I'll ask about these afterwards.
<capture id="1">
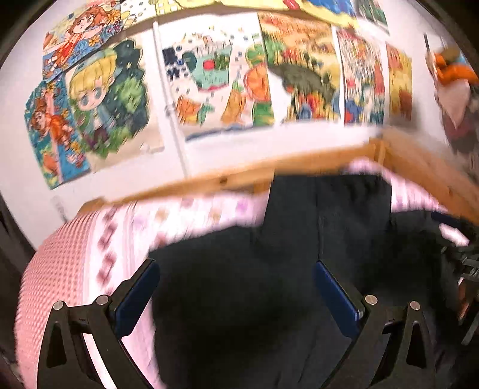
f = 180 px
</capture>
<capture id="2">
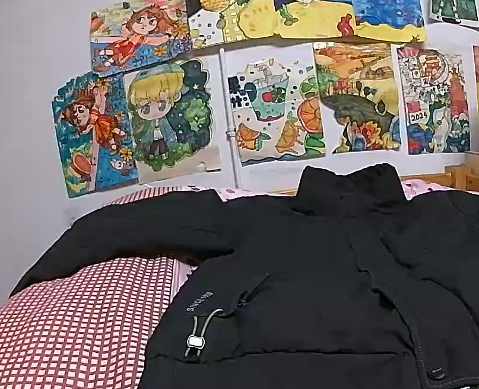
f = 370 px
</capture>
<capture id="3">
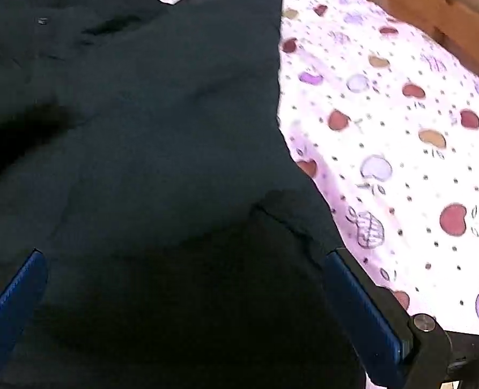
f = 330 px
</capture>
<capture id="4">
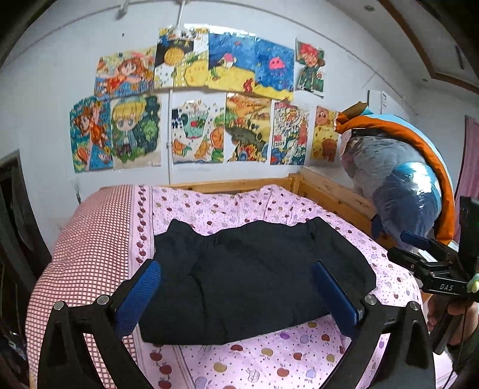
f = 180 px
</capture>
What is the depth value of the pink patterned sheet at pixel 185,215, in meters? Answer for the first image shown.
~0.288 m
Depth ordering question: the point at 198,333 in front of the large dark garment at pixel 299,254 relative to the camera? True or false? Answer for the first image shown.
true
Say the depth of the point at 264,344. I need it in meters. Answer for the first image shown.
~0.155 m
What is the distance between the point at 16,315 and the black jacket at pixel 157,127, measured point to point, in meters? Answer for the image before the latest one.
~0.154 m
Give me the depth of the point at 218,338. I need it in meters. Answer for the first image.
~0.157 m
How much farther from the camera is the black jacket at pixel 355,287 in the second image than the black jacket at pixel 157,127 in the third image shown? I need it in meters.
0.136 m
